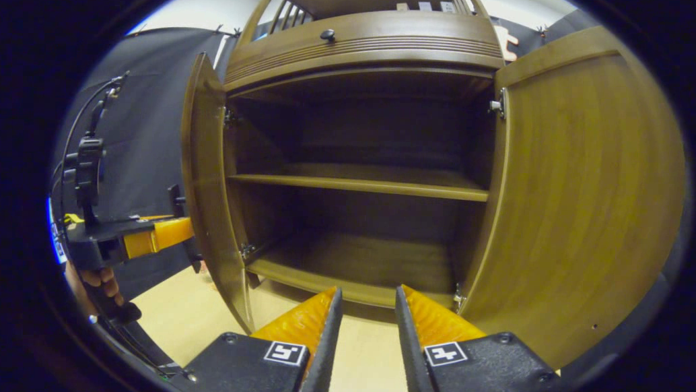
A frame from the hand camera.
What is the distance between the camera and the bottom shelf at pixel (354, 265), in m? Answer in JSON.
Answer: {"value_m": 0.472}
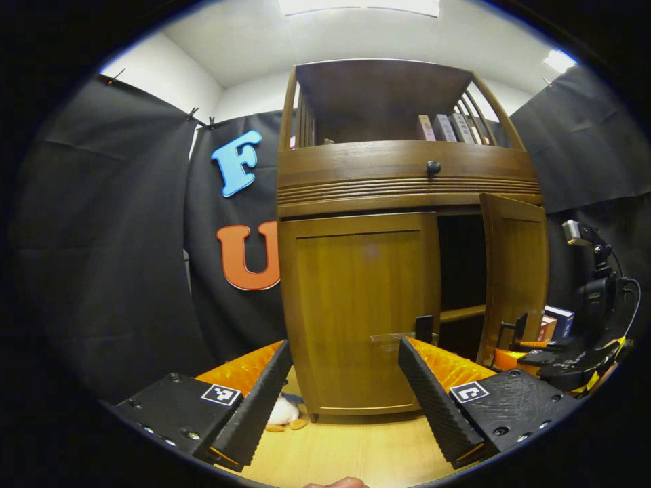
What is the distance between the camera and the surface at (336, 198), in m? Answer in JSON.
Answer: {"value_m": 0.332}
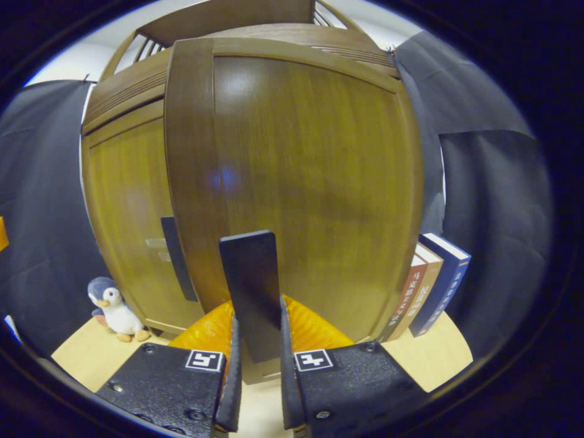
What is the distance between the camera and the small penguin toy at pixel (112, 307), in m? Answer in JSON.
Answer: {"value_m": 0.301}
